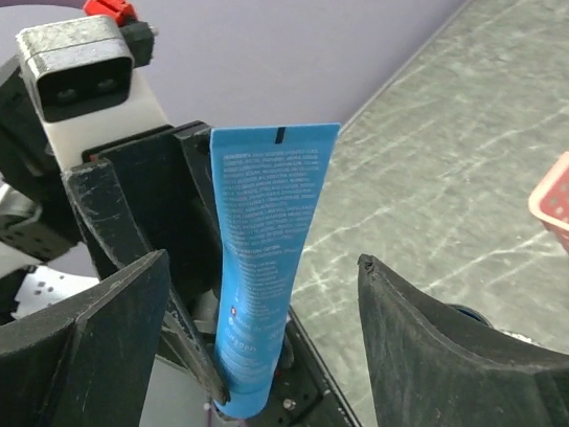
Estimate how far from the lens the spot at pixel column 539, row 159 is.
Approximately 19.3in.
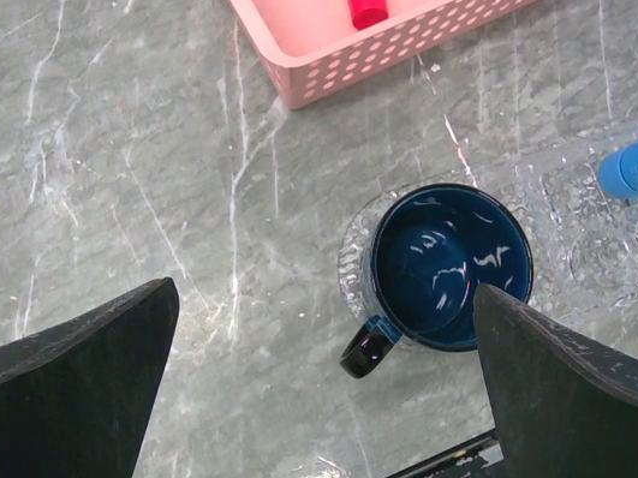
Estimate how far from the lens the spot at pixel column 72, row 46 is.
Approximately 14.6in.
